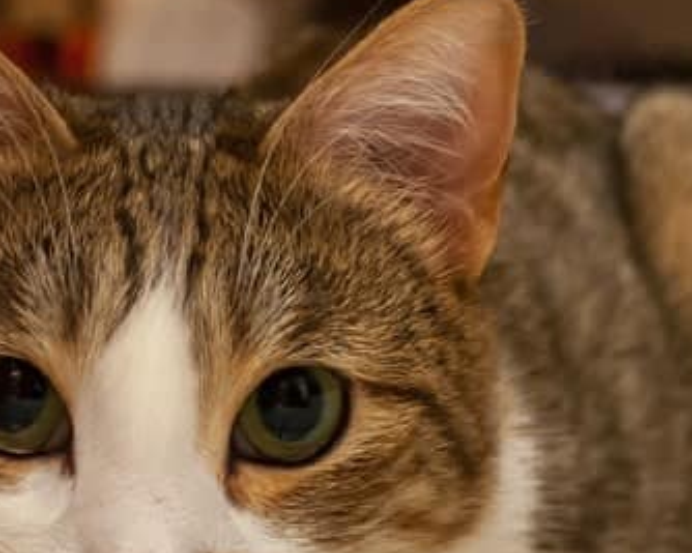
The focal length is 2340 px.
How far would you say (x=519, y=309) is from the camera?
4.77 ft

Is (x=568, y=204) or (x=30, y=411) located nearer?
(x=30, y=411)

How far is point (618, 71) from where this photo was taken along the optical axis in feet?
19.7

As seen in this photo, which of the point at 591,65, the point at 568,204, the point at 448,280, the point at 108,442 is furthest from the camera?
the point at 591,65

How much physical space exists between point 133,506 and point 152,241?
15cm

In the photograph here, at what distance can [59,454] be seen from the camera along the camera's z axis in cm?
107

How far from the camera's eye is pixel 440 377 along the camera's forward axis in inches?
46.4

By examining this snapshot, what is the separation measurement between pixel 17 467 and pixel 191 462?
0.31 ft

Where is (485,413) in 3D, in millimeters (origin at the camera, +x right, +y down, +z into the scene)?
(73, 72, 1226)

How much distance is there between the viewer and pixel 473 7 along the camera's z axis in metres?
1.20

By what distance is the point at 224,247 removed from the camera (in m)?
1.11

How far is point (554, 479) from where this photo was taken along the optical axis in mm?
1379

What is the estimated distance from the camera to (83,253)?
43.0 inches

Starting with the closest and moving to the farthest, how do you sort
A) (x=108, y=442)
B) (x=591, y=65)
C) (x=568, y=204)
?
1. (x=108, y=442)
2. (x=568, y=204)
3. (x=591, y=65)

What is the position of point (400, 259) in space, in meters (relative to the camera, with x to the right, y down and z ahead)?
(0.03, -0.01, 1.19)

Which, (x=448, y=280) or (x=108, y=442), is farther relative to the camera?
(x=448, y=280)

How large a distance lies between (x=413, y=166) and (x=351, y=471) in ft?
0.68

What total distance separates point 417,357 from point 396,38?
0.16 m

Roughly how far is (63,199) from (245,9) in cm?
420

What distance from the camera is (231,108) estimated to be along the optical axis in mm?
1321

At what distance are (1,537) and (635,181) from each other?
950 mm

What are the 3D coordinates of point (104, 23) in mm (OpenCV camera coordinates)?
(-577, -603, 5624)
